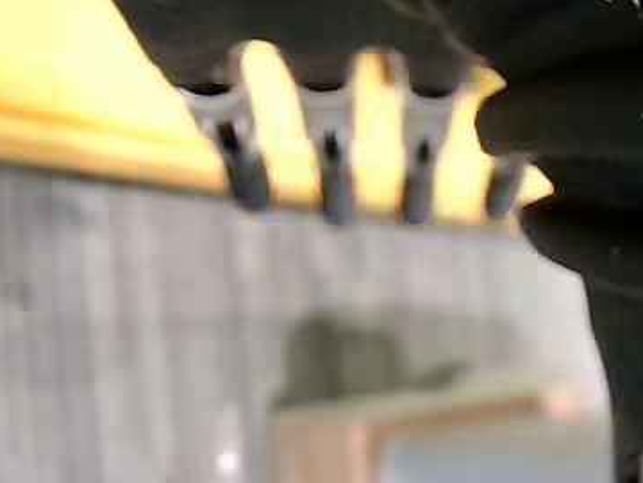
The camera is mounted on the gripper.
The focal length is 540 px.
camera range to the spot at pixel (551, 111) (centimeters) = 5.9
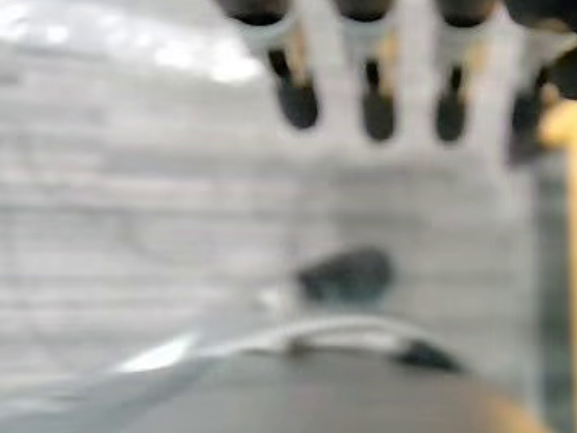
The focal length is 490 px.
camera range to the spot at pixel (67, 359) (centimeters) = 51.9
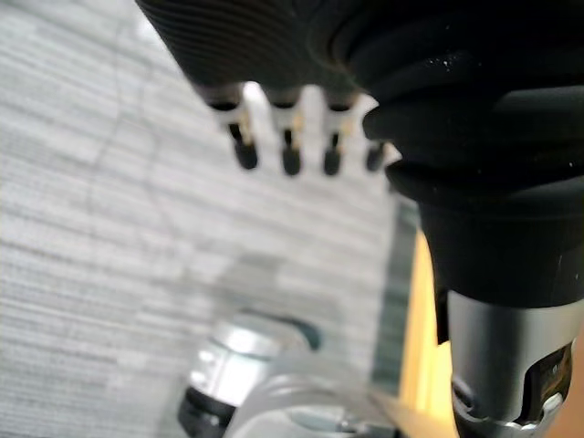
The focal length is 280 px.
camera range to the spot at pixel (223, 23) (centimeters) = 6.9
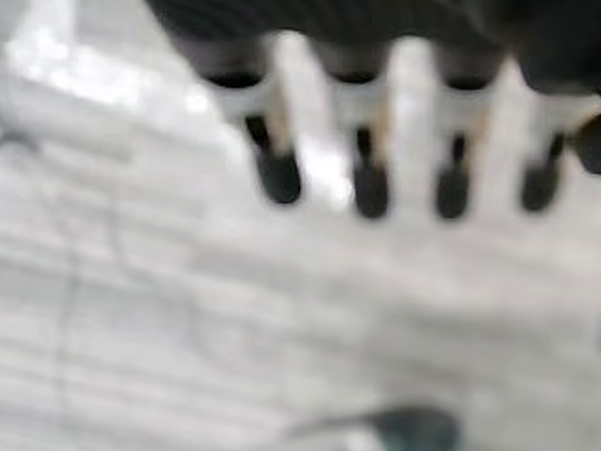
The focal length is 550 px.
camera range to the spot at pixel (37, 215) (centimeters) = 57.3
